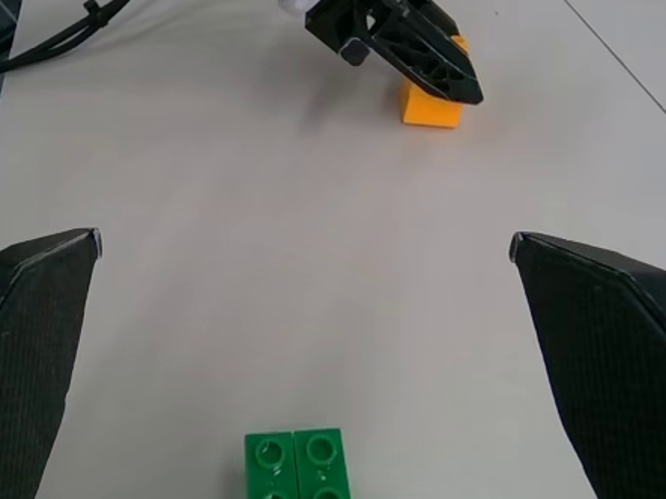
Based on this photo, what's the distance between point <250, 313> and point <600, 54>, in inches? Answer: Looks like 11.7 in.
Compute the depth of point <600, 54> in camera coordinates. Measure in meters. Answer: The depth is 0.398 m.
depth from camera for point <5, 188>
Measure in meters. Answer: About 0.275 m.
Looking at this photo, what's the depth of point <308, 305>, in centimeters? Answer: Around 25.4 cm.
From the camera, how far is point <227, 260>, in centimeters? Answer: The camera is 26.4 cm from point <227, 260>.
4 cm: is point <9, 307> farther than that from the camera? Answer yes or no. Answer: yes
